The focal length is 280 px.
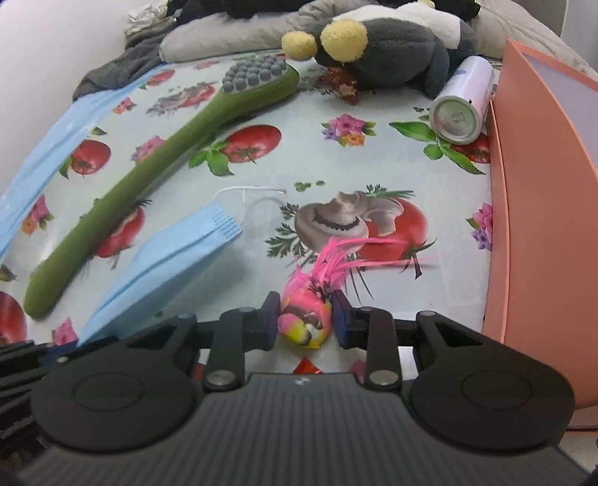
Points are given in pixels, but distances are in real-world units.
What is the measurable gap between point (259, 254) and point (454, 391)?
0.171m

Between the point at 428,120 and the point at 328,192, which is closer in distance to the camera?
the point at 328,192

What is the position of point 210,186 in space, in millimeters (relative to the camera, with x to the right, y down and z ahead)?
(-90, -44, 257)

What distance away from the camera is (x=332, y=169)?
25.1cm

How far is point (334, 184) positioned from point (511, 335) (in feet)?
0.596

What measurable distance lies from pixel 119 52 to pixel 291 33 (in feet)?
5.559

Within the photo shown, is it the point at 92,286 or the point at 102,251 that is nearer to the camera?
the point at 92,286

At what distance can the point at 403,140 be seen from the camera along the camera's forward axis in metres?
0.269

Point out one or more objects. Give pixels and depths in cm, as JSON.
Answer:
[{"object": "white spray can", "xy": [461, 108], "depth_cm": 22.8}, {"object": "orange box", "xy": [538, 209], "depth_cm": 11.4}]

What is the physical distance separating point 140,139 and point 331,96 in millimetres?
274

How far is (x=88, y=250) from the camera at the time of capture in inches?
8.55

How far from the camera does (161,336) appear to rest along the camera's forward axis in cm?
8.3

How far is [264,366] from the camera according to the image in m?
0.157

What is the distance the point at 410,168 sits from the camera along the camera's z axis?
0.244 metres

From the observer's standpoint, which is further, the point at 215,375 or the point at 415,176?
the point at 415,176

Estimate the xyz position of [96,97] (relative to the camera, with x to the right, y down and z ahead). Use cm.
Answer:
(-56.3, -36.7, 53.1)

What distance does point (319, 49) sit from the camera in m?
0.312

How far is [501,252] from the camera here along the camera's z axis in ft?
0.515
